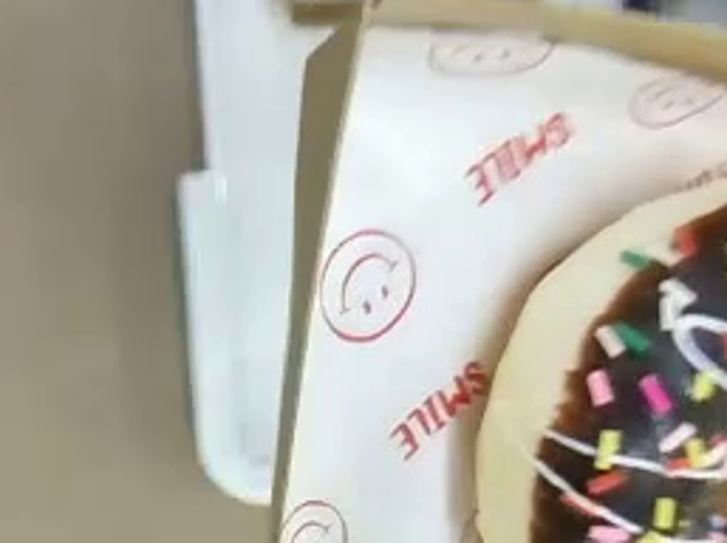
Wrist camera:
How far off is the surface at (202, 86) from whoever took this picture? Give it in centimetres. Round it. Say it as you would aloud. forty-nine centimetres
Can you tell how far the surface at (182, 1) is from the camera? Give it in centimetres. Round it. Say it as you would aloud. fifty centimetres
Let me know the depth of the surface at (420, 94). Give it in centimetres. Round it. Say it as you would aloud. fifteen centimetres
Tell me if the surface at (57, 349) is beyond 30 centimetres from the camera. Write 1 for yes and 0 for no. 1
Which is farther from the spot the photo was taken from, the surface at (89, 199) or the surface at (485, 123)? the surface at (89, 199)
